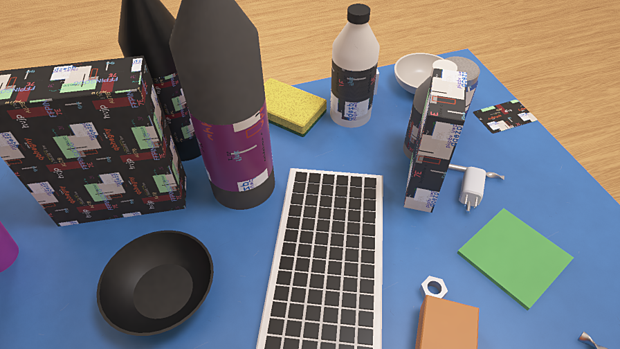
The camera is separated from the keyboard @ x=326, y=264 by 509 mm.
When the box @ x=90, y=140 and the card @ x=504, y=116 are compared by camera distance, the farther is the card.
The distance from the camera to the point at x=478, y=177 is 573 mm.
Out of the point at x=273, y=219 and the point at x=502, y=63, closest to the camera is the point at x=273, y=219.
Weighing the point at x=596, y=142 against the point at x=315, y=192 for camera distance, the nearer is the point at x=315, y=192.
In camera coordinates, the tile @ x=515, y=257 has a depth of 521 mm.
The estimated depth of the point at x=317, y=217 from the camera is 549 mm.
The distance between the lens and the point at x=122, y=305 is 482 mm.
